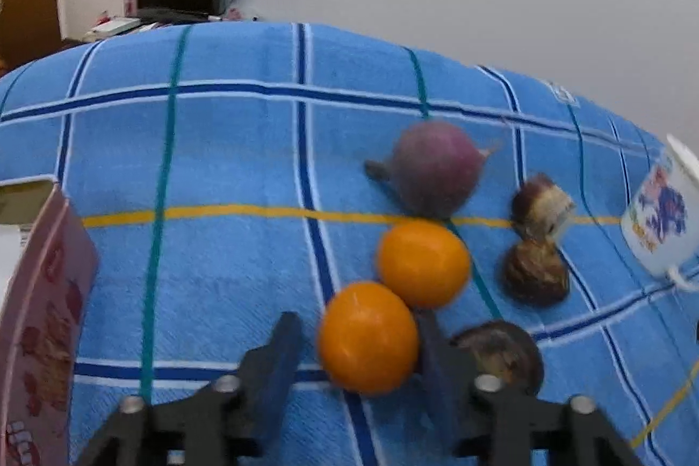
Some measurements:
Camera-frame coordinates of the round orange tangerine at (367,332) (x right, y down, z forward), in millimeters?
Answer:
(3, 28, 96)
